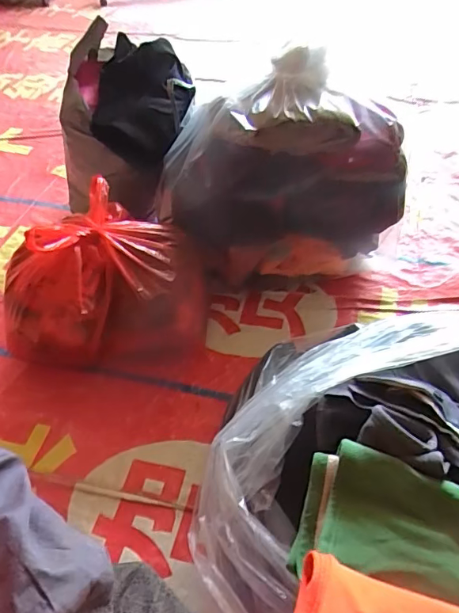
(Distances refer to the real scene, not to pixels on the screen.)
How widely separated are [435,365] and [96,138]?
2.752ft

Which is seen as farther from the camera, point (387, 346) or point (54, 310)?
point (54, 310)

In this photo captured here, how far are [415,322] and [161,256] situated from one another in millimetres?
467

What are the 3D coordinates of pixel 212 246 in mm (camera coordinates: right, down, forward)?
(-38, -132, 1039)

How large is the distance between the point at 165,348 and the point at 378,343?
42.6 centimetres

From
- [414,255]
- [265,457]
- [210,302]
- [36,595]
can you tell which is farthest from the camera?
[414,255]

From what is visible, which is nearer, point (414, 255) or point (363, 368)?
point (363, 368)

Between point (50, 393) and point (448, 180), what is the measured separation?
1.352 meters

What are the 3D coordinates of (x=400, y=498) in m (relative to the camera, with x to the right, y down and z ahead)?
(0.179, 0.202, 0.493)

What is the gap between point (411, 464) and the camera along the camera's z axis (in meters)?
0.505

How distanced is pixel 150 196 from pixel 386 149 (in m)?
0.539

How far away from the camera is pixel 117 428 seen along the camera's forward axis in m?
0.901

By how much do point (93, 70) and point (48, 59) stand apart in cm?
151.7

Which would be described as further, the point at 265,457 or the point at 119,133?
the point at 119,133

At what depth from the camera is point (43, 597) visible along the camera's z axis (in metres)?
0.210

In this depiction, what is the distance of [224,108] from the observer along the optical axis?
941 mm

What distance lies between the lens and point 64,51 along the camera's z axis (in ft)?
7.678

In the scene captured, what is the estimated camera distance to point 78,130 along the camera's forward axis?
1.060m

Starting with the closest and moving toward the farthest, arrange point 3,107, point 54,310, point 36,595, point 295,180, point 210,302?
point 36,595
point 54,310
point 295,180
point 210,302
point 3,107

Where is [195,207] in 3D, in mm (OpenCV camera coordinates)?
(-72, -211, 1007)

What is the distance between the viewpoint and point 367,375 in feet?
1.966

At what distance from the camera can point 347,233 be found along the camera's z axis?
3.477ft

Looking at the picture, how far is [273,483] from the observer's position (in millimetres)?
590
